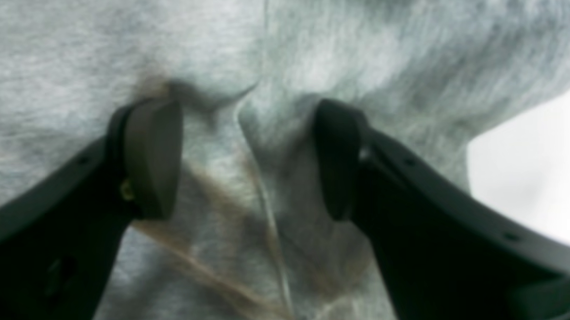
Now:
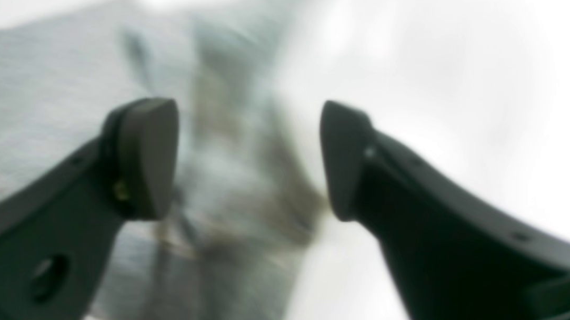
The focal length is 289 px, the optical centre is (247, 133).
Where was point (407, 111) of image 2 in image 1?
out of view
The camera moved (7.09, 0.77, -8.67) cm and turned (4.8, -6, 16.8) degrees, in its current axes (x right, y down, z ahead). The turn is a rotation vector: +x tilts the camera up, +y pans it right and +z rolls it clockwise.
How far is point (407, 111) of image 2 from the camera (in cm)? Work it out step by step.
Match in image 1: out of view, so can't triangulate
Depth by eye ≈ 16.0 cm
